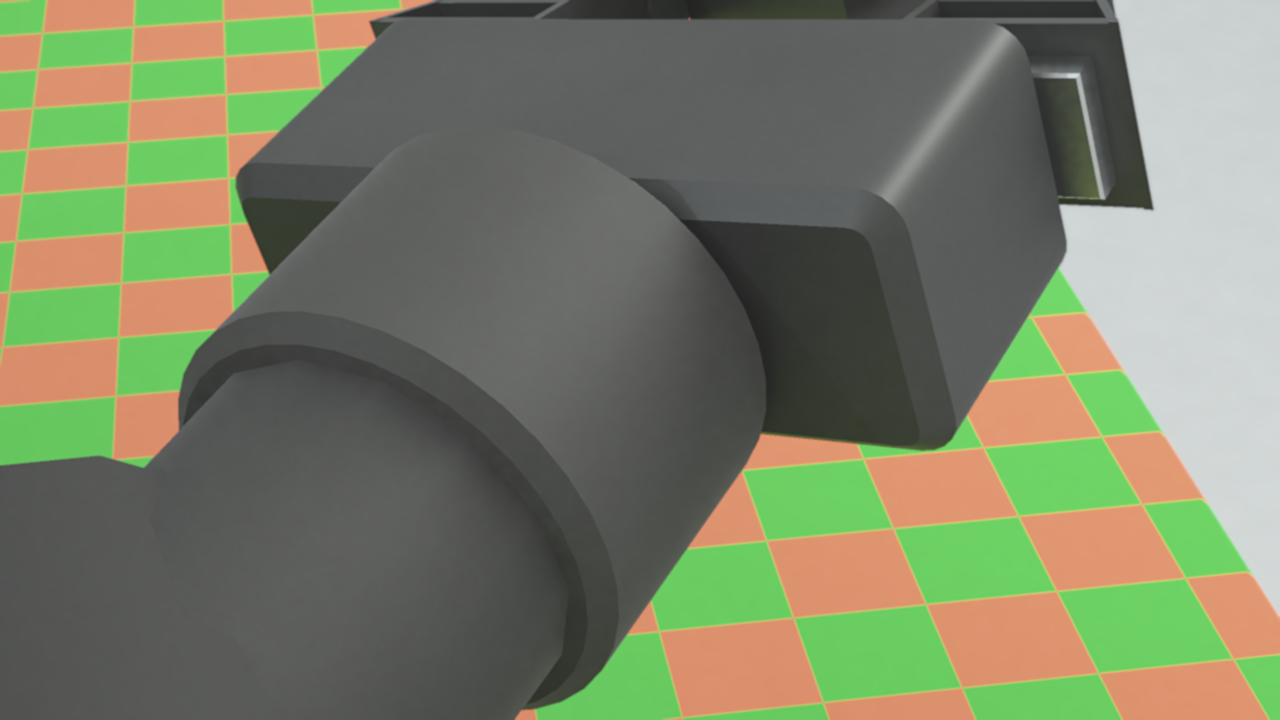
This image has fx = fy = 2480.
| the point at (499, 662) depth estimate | 30.9 cm. |
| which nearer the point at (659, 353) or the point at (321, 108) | The point at (659, 353). |
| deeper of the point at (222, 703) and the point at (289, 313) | The point at (289, 313). |
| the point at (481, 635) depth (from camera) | 30.5 cm. |
